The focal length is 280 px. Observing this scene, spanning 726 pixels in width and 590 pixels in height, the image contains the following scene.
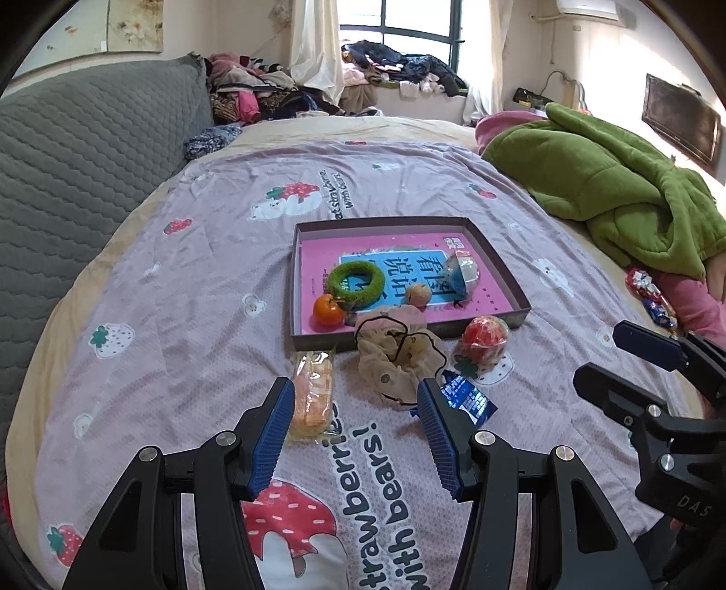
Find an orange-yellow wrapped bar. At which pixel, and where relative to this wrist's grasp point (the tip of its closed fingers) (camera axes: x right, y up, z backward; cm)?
(311, 395), offset (-4.3, -4.3, -11.8)

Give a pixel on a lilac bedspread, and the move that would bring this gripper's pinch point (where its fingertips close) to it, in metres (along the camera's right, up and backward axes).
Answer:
(191, 291), offset (-0.243, 0.064, -0.225)

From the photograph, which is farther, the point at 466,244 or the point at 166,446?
the point at 466,244

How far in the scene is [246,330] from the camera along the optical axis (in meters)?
0.314

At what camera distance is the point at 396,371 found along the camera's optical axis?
25.5cm

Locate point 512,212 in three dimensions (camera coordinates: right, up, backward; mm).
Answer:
(355, 228, -545)

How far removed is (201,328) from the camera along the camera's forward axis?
0.311 metres

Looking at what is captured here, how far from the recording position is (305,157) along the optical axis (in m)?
0.722

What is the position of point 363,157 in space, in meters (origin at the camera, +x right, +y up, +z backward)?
(0.015, 0.440, -0.717)

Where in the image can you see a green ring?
(355, 284)

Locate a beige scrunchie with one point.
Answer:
(399, 359)

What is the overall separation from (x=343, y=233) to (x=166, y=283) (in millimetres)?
300

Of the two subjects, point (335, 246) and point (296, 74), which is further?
point (296, 74)

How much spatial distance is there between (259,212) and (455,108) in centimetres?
284.2

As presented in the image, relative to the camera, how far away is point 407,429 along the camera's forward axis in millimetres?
243

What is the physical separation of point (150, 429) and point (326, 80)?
8.117 ft

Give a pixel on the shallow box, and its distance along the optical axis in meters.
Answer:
[295, 291], 0.349 meters

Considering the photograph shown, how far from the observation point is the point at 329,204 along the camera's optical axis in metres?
0.525

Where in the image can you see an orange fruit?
(328, 310)

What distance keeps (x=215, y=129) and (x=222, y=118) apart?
313 millimetres

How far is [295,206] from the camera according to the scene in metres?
0.517

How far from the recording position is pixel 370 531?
0.567 ft

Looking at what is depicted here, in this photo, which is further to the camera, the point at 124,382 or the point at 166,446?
the point at 124,382
